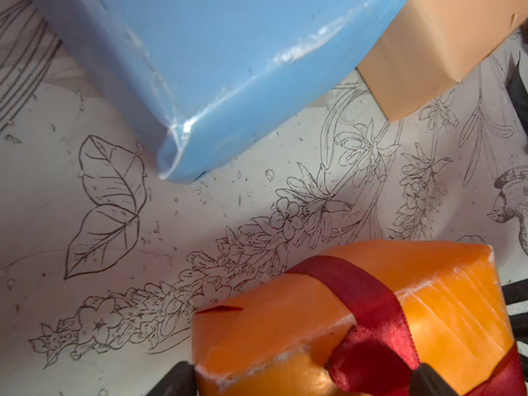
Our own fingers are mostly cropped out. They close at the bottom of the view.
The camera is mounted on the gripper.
- Is 14 cm more than the distance from the fingertips to the blue box at (212, 42)?
- Yes.
- Does the paper at (33, 353) appear on the left or right relative to the tool tip?
- Left.
- Project the fingertip-to-paper at (33, 353) vector onto the approach axis: how long is it?
- 3.1 cm.
